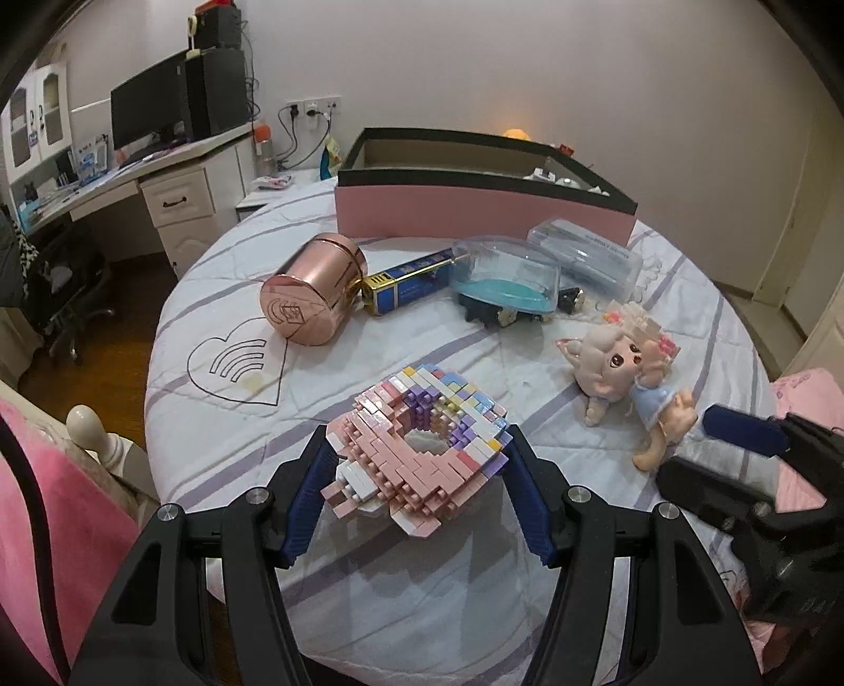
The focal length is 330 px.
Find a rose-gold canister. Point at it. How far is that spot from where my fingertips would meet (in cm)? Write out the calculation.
Where the fingertips would meet: pixel (413, 432), depth ≈ 13.1 cm
Rose-gold canister: pixel (309, 296), depth ≈ 14.5 cm
Forward = object depth - fingertip depth = 14.5 - 13.1 = 1.4 cm
Right of the fingertips ≈ -4.8 cm
Down from the fingertips ≈ -5.9 cm
Distance = √(forward² + right² + down²) = √(1.4² + (-4.8)² + (-5.9)²) = 7.7 cm
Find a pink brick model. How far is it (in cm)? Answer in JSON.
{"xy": [382, 477], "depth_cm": 8.6}
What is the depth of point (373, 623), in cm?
7.8
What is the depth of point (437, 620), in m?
0.079
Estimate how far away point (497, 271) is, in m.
0.178
